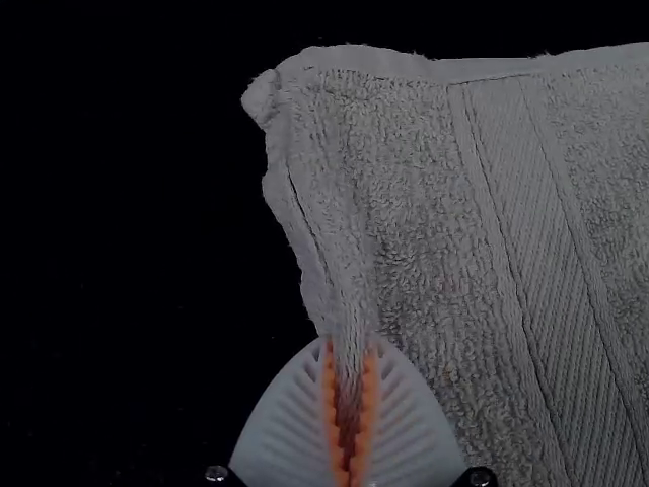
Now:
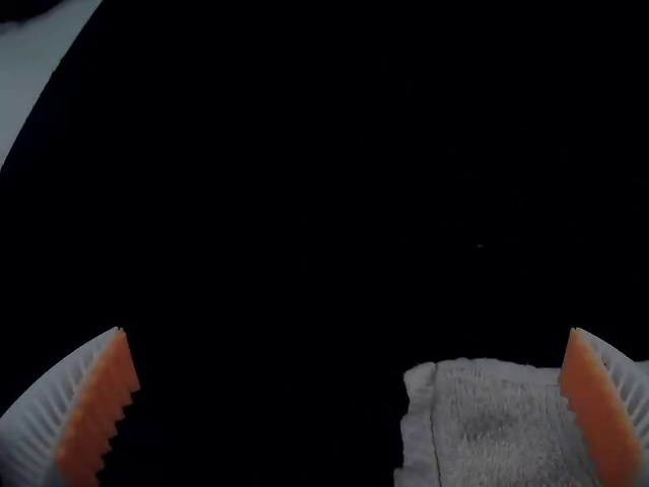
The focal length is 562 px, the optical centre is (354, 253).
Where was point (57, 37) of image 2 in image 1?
out of view
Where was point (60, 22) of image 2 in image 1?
out of view
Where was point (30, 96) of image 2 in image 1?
out of view
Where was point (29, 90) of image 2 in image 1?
out of view
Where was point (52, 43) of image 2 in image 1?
out of view
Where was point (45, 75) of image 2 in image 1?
out of view
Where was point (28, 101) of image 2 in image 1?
out of view
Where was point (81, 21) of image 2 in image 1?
out of view
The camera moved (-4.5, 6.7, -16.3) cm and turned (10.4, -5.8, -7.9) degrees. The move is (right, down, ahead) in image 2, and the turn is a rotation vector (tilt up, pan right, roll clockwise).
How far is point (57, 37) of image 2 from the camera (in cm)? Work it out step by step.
Match in image 1: out of view, so can't triangulate
Estimated depth ≈ 49.5 cm
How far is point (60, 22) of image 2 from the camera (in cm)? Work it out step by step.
Match in image 1: out of view, so can't triangulate
Estimated depth ≈ 52.0 cm
